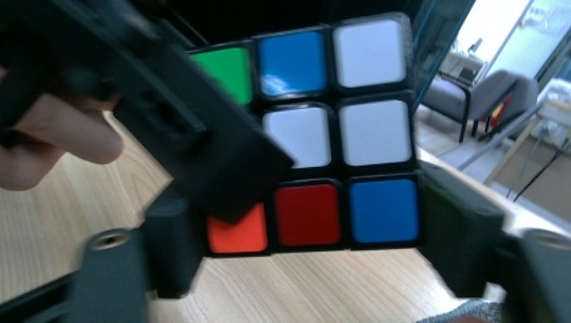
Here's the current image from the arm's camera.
I need the actual distance from the spot at (387, 207) to the spot at (186, 206), not the on-screen one.
=> 2.1 inches
dist the spot at (94, 198) to the spot at (350, 136)?
=> 9.0 inches
I'd like the distance from the camera to the spot at (354, 123).
=> 3.0 inches
What's the z-distance of the spot at (186, 206) from the camera?
=> 2.9 inches
How far from the spot at (568, 202) is the spot at (486, 182)?
=> 11.8 inches
what's the gap in depth from the spot at (350, 136) to the spot at (568, 202)
=> 44.3 inches
Need to know how much deeper the spot at (486, 182) is than the spot at (94, 198).
=> 47.5 inches
Quick one: depth of the spot at (387, 207)?
=> 3.0 inches
